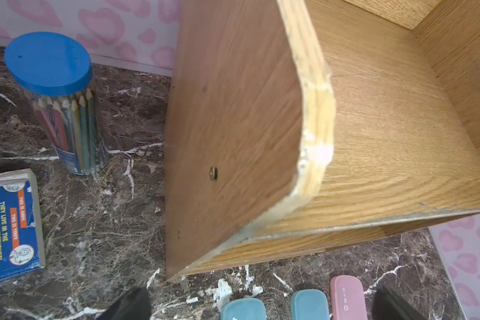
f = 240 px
Question: In gripper terms, how much left/right and up/down until the tool tip points at the blue lid located at <47, 60> (inches)? Answer in a sentence.
Answer: To point right at the blue lid located at <47, 60>, I need to shift 8.3 inches left and 2.7 inches up.

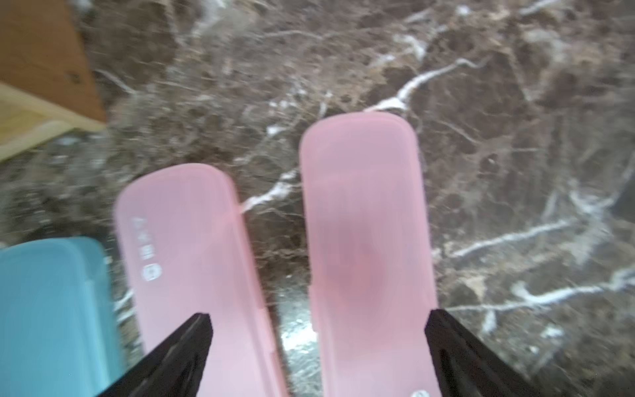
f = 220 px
Question: In gripper terms, how much left/right and up/down until the tool tip points at the blue lid located at <60, 346> (inches)? Answer in a sentence.
Answer: To point right at the blue lid located at <60, 346>, I need to shift 6.3 inches left and 2.0 inches down.

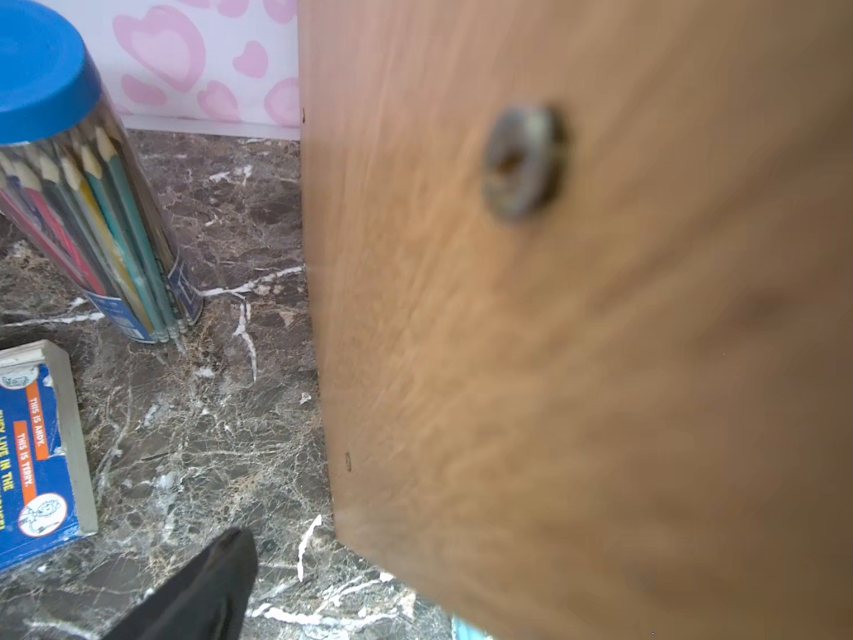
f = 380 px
Question: In gripper terms, how much left/right and up/down until the tool tip points at the blue lid located at <0, 71> (inches)? Answer in a sentence.
Answer: To point right at the blue lid located at <0, 71>, I need to shift 6.6 inches left and 4.3 inches up.

